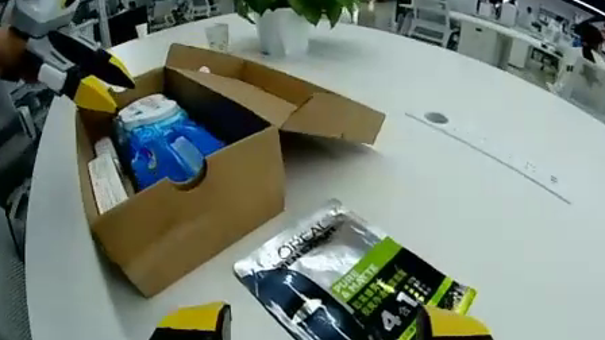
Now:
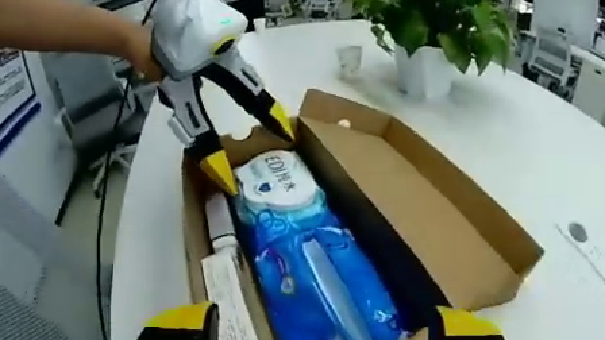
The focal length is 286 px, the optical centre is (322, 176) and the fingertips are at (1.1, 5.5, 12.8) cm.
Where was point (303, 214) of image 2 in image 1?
[167, 122]
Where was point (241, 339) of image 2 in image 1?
[112, 194]
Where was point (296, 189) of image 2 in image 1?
[162, 108]
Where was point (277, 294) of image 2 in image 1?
[146, 175]
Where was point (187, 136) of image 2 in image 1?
[59, 73]
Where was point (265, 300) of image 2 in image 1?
[137, 184]
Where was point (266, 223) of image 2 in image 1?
[139, 133]
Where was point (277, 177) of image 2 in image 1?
[148, 106]
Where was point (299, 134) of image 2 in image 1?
[165, 78]
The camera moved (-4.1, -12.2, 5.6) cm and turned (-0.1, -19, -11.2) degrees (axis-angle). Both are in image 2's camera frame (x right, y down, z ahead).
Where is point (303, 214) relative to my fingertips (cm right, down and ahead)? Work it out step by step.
In image 1: (167, 122)
Lens distortion: too large to triangulate
Estimated depth ~ 27.0 cm
Right of the camera = (x - centre x) * depth / focal length = (303 - 322) * 27.0 / 286 = -1.8 cm
Down from the camera = (y - centre y) * depth / focal length = (214 - 176) * 27.0 / 286 = 3.6 cm
From the fingertips = (right, down, depth) - fingertips = (-1.8, 3.6, 27.0) - (1.1, 5.5, 12.8) = (-2.9, -1.9, 14.2) cm
Would closing now pinch that exact spot? no
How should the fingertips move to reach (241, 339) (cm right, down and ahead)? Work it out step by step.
In image 1: (112, 194)
Lens distortion: too large to triangulate
Estimated depth ~ 16.7 cm
Right of the camera ~ -5.6 cm
Down from the camera ~ 11.2 cm
From the fingertips = (right, down, depth) - fingertips = (-5.6, 11.2, 16.7) - (1.1, 5.5, 12.8) = (-6.7, 5.7, 3.9) cm
Would closing now pinch that exact spot? no
